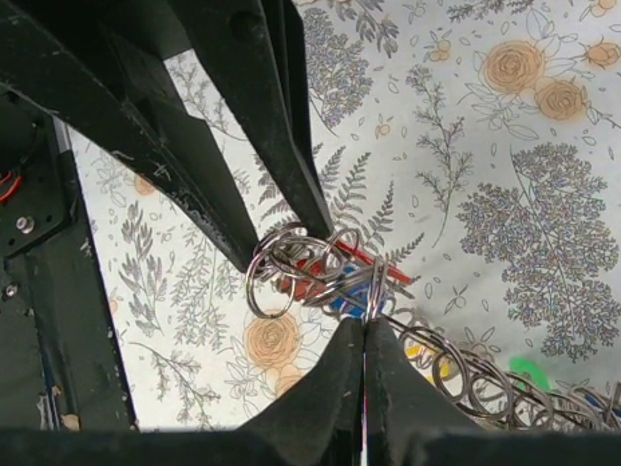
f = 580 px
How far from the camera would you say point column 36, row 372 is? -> 45.0 cm
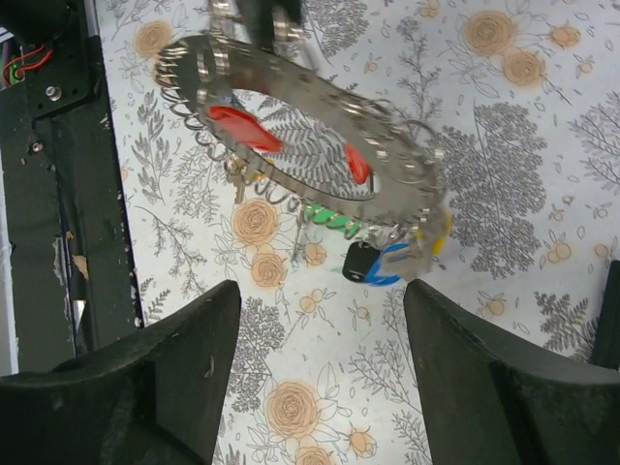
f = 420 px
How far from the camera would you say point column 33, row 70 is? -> 42.4 cm
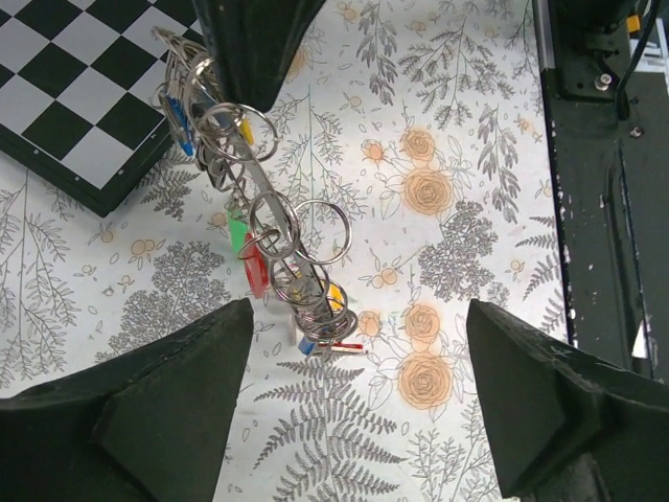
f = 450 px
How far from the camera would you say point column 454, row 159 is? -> 37.0 cm
